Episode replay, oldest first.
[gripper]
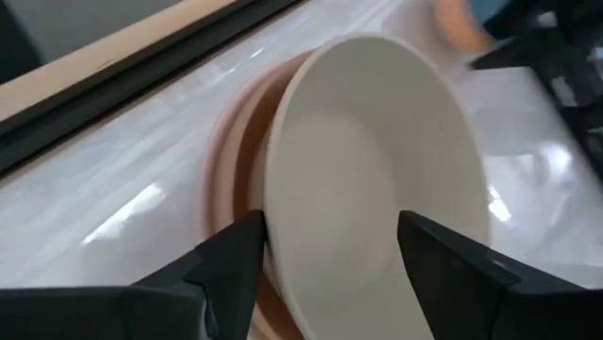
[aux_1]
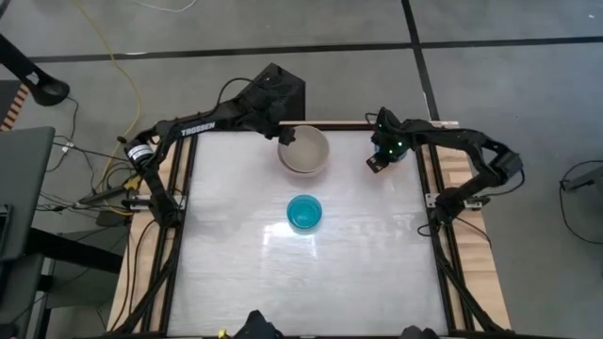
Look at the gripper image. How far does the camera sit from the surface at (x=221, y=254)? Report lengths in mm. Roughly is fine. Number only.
72

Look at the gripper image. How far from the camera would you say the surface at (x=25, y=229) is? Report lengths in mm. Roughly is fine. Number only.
159

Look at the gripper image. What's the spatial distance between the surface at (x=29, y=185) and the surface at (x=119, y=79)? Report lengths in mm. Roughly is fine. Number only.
74

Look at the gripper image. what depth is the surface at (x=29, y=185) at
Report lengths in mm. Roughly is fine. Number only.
162

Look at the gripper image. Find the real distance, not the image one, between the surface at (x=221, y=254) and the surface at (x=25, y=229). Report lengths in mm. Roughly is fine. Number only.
154

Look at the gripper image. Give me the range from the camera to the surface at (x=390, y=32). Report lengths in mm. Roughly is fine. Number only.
309

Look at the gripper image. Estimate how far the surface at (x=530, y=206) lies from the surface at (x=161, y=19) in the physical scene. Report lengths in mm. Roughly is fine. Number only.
445

